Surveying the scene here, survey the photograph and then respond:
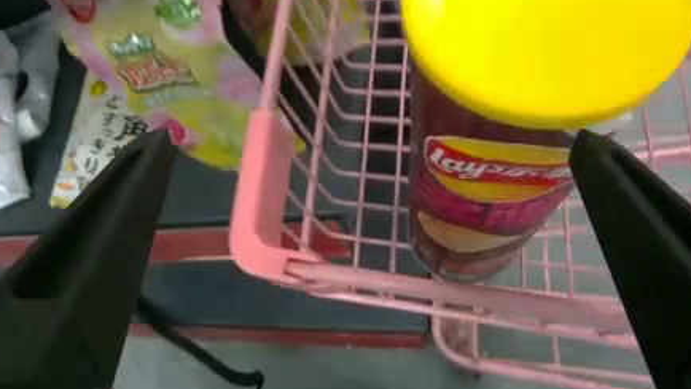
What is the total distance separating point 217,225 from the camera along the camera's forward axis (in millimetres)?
503

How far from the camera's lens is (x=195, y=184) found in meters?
0.52

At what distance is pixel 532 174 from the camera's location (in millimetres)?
162

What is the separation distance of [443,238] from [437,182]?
0.188 feet

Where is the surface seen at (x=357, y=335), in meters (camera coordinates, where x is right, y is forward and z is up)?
(0.018, 0.842, -0.222)

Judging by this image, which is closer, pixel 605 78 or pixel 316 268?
pixel 605 78

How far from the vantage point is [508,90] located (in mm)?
120

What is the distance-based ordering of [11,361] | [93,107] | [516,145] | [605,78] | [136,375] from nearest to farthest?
[11,361], [605,78], [516,145], [93,107], [136,375]

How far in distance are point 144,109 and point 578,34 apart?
39.8 cm

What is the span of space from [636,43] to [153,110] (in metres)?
0.40

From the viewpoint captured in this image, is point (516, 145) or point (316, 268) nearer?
point (516, 145)

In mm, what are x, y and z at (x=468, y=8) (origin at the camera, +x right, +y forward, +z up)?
(30, 126, 45)

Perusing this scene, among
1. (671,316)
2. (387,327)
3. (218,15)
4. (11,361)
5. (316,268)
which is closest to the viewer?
(11,361)

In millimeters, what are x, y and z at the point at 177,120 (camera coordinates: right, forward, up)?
(-145, 447, 64)

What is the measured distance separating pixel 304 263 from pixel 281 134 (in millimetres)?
72

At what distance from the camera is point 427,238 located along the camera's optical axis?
254mm

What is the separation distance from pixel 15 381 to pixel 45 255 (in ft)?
0.08

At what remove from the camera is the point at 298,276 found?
0.697 feet

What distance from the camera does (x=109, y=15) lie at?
1.248 feet

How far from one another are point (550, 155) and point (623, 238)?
0.155 ft

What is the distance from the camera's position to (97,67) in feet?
1.38

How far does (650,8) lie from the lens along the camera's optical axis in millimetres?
119

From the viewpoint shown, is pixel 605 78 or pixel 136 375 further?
pixel 136 375
